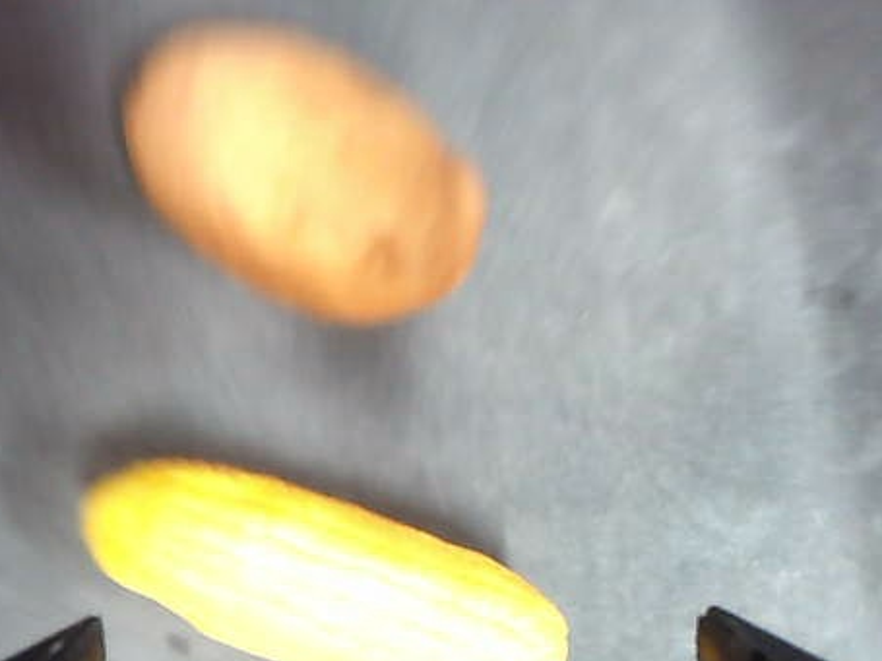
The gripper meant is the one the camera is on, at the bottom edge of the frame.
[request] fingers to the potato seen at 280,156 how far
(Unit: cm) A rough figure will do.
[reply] about 12 centimeters
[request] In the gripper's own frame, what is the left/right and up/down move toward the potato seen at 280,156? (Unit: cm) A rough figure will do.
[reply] 3 centimeters left / 7 centimeters up
